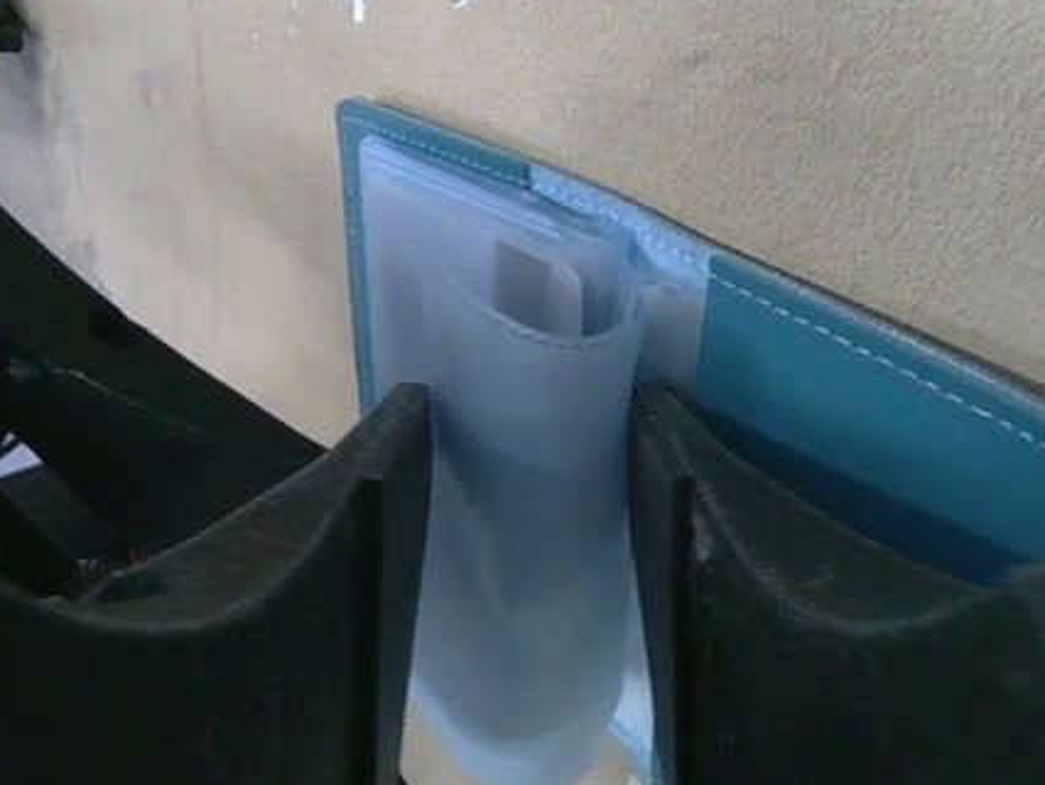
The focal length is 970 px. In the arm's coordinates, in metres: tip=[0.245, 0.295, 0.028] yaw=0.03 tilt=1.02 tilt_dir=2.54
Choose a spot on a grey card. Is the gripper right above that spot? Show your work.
Grey card: pixel (535, 285)
Spot straight below the gripper: (528, 400)
Offset right in the image ≈ -0.006 m
Offset up in the image ≈ 0.016 m
Image right, in the arm's axes = (cos(yaw), sin(yaw)) = (cos(0.03), sin(0.03)) = (1.000, 0.030)
Image up, in the arm's axes = (-sin(yaw), cos(yaw)) = (-0.030, 1.000)
Move = offset right × image right + offset up × image up = -0.006 × (1.000, 0.030) + 0.016 × (-0.030, 1.000) = (-0.006, 0.016) m
Goal = tip + move = (0.245, 0.295) + (-0.006, 0.016) = (0.239, 0.311) m
Distance to move = √((-0.006)² + 0.016²) = 0.017 m
Lined up (within 0.02 m)? 0.017 < 0.02, so yes
